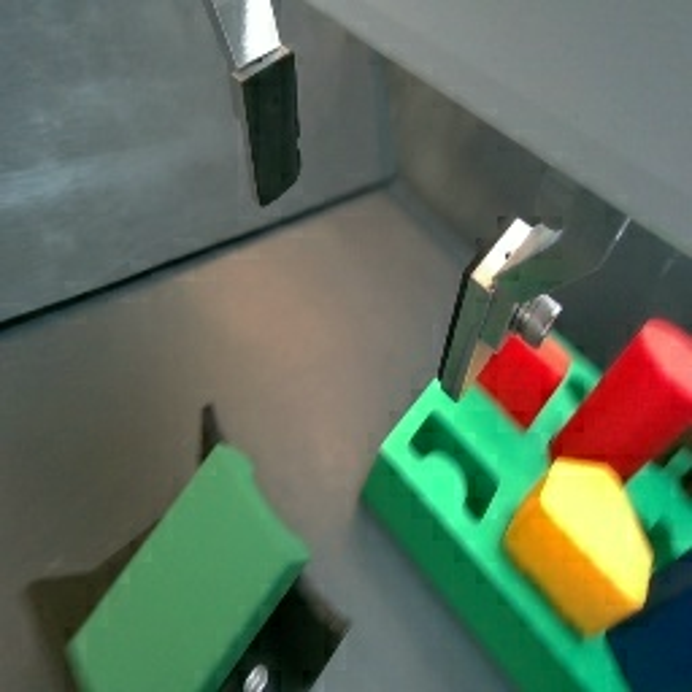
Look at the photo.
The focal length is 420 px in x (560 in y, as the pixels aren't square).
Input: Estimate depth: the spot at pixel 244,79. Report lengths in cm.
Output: Maybe 13.3 centimeters.
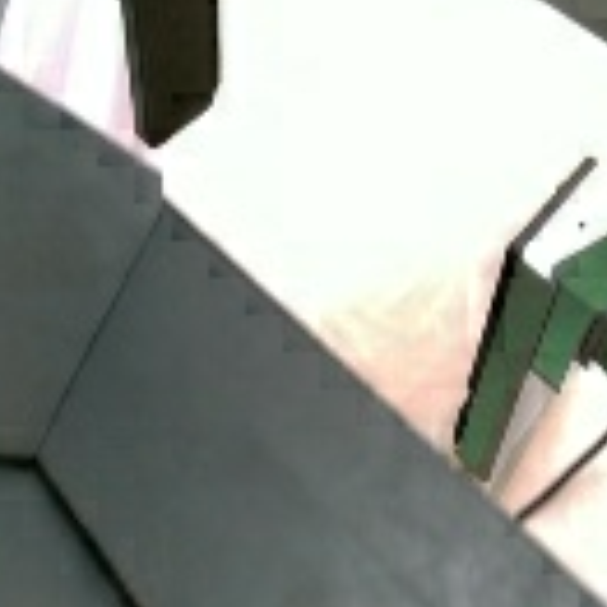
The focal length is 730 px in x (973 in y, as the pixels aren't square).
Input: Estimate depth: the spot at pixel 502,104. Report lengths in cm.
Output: Maybe 60.4 centimeters.
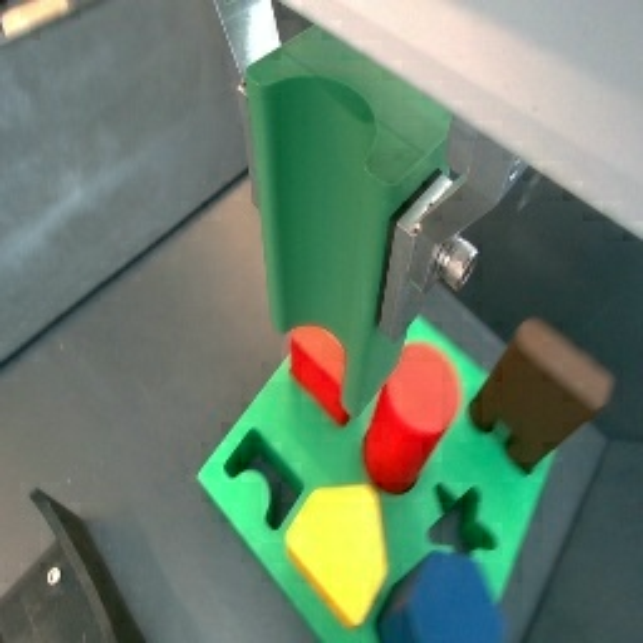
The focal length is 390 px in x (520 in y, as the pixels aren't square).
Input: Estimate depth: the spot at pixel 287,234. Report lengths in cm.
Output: Maybe 16.2 centimeters.
